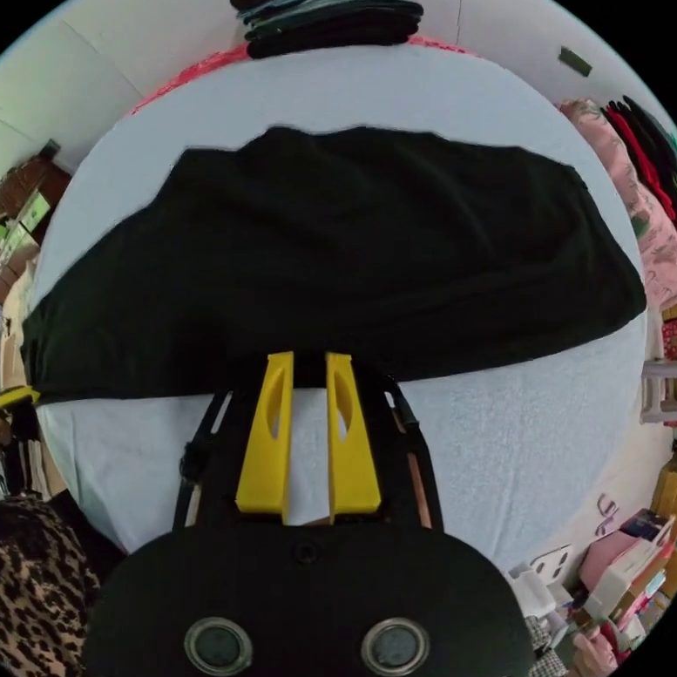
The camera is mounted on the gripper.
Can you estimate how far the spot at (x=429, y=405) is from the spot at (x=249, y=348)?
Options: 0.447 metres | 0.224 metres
0.224 metres
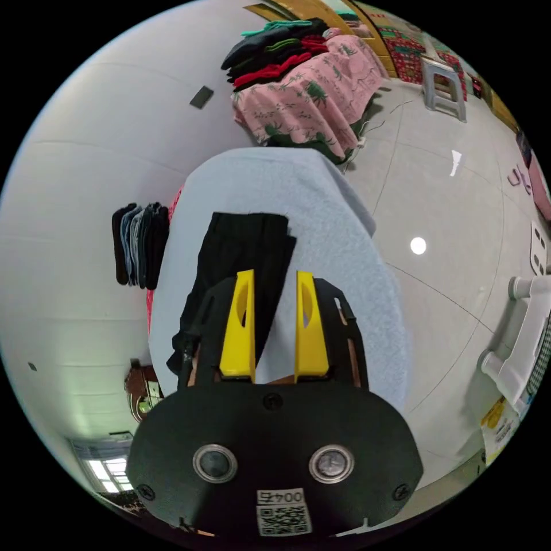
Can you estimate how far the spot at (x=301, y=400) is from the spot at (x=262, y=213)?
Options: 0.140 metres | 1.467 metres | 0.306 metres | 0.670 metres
0.306 metres
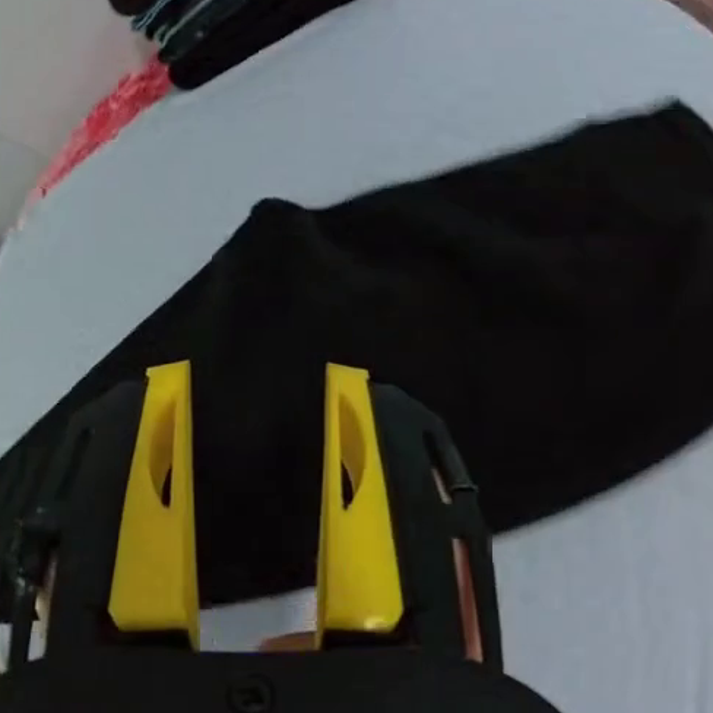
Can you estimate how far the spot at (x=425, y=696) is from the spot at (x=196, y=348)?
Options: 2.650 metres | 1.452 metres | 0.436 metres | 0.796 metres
0.436 metres
